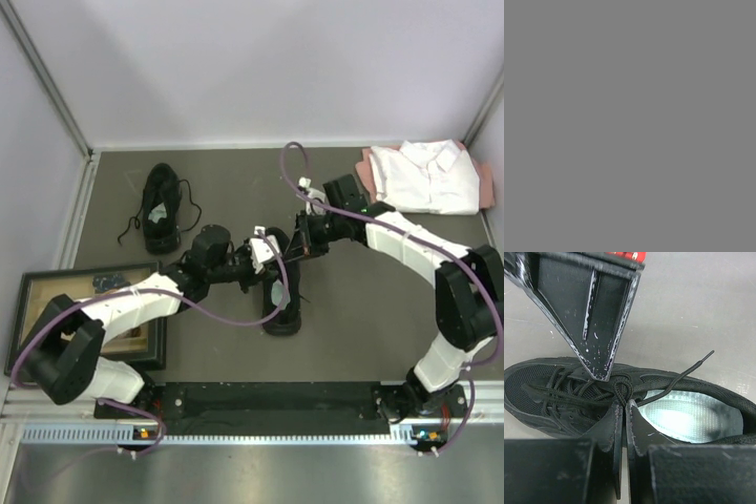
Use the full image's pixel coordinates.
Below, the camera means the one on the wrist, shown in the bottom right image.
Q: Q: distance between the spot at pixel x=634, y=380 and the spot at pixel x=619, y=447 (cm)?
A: 10.1 centimeters
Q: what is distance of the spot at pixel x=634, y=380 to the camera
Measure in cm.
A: 17.3 centimeters
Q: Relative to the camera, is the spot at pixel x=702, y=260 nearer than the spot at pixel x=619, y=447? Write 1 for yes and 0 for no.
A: 0
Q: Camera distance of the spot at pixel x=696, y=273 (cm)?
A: 31.5 centimeters
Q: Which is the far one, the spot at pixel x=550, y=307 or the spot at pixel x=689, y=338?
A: the spot at pixel x=689, y=338
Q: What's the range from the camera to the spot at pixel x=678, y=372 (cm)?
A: 27.2 centimeters
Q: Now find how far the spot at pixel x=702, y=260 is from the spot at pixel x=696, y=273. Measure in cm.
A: 2.7 centimeters
